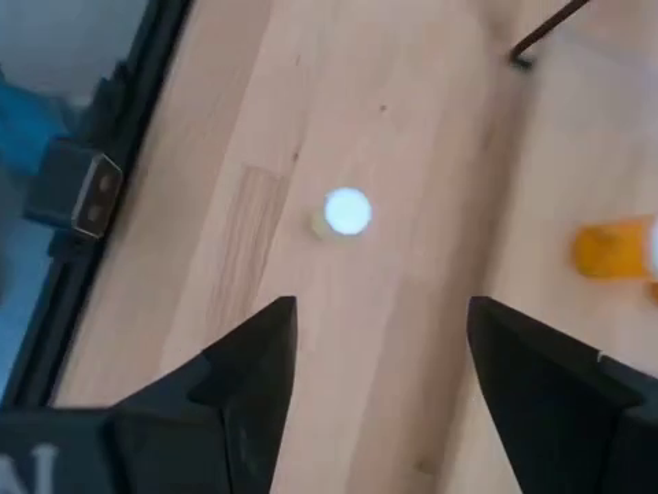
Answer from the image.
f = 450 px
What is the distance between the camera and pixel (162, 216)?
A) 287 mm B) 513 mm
A
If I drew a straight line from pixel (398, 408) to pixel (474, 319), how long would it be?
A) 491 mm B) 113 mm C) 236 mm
C
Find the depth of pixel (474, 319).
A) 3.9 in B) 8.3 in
A
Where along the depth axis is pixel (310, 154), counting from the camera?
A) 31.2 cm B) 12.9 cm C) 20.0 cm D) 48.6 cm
A
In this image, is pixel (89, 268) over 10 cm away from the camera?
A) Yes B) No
A
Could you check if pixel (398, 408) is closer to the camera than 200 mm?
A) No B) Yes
A
